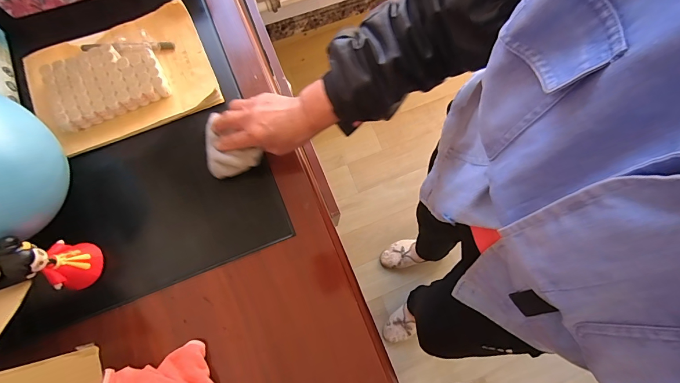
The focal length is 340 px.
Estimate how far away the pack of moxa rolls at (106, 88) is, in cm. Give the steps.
Endpoints: (48, 103), (158, 61)
Real span: about 17.4 cm
Span in the image = sqrt((158 - 48)^2 + (103 - 61)^2) = 118 px
Distance from the camera = focal length * real span / span in the image = 340 * 17.4 / 118 = 50.1 cm
